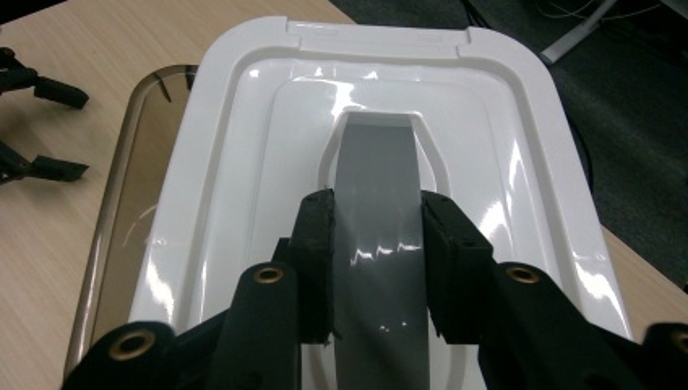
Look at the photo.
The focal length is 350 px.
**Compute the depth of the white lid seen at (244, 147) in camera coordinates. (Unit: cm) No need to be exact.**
15cm.

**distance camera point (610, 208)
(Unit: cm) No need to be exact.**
122cm.

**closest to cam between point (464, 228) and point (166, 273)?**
Point (464, 228).

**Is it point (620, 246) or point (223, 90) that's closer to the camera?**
Point (223, 90).

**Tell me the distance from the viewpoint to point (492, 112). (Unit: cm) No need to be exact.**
17cm.

